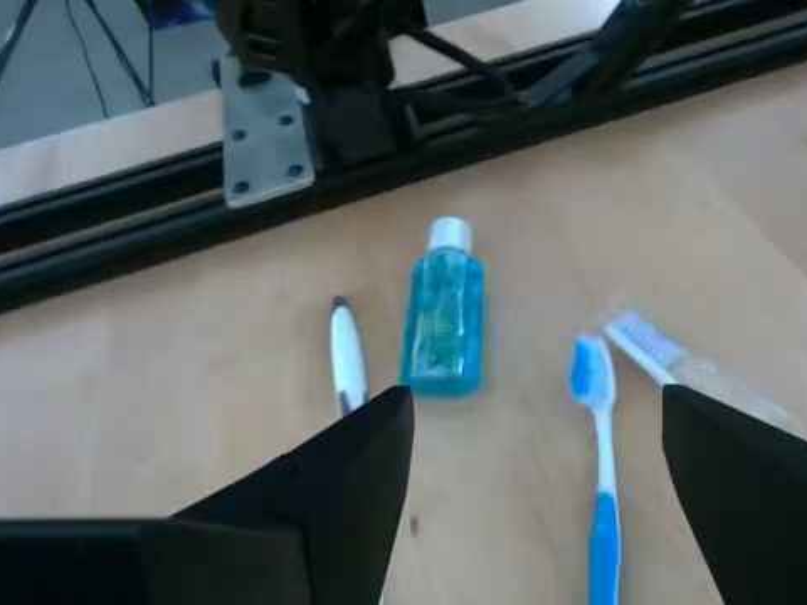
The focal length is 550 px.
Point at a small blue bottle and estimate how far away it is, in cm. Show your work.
Location: (446, 311)
Edges: (409, 306), (483, 308)
Apparent size = √((483 − 409)² + (308 − 306)²) = 74 px
Real size ≈ 3.3 cm
Distance from the camera = focal length × real size / apparent size = 550 × 3.3 / 74 = 24.5 cm
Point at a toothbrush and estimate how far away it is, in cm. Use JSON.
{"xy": [590, 368], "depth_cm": 21.7}
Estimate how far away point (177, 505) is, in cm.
22.0
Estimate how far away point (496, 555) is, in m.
0.192
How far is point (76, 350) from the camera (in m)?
0.278
